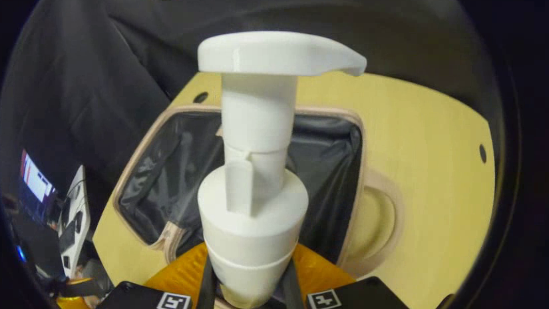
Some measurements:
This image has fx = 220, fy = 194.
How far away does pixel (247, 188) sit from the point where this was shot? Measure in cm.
6.8 cm

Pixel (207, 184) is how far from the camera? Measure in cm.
8.5 cm

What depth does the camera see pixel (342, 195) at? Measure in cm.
28.3 cm

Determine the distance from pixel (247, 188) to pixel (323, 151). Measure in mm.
292 mm

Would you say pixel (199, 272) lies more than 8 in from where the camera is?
no

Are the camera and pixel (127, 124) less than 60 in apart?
yes

